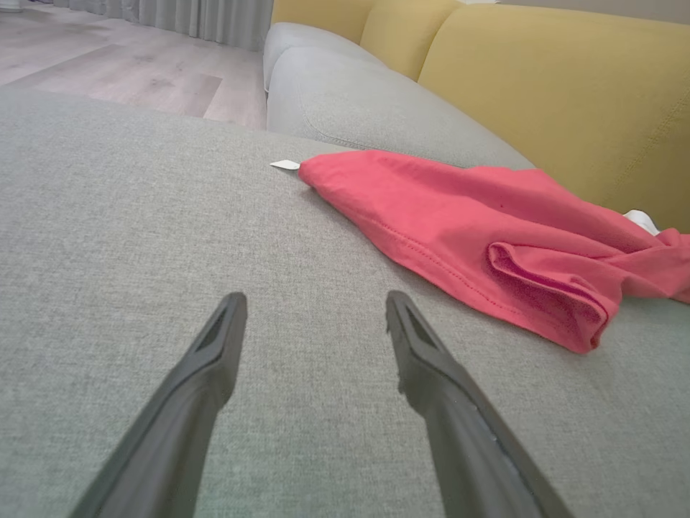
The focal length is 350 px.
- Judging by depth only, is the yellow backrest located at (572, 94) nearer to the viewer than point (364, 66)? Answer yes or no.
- yes
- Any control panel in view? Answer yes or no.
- no
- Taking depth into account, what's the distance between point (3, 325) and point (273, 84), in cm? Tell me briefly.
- 131.6 centimetres or so.
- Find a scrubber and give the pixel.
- No scrubber in view, so I can't say.
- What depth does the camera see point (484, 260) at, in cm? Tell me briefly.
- Looks like 23.9 centimetres.
